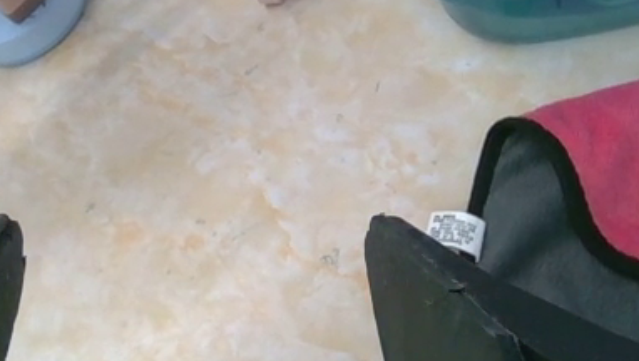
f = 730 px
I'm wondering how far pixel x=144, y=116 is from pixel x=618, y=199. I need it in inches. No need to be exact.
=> About 12 inches.
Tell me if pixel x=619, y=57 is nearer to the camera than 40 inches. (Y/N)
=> Y.
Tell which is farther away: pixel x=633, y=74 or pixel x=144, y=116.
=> Pixel x=144, y=116.
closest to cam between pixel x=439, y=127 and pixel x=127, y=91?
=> Pixel x=439, y=127.
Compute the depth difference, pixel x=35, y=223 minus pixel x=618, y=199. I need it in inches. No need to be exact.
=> About 4 inches.
